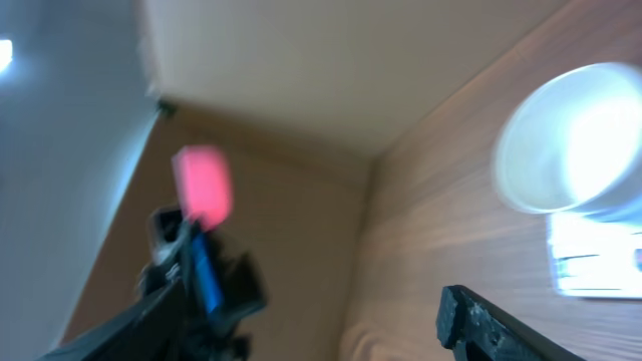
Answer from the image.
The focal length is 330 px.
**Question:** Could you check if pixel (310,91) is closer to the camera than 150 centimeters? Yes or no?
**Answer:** Yes

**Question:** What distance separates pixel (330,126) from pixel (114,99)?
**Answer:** 185.5 centimeters

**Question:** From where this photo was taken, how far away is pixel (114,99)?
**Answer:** 218.6 centimeters

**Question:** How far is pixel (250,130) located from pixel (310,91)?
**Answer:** 29.0 centimeters

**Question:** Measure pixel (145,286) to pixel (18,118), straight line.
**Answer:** 248.9 centimeters

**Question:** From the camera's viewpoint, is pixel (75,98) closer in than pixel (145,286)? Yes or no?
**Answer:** No

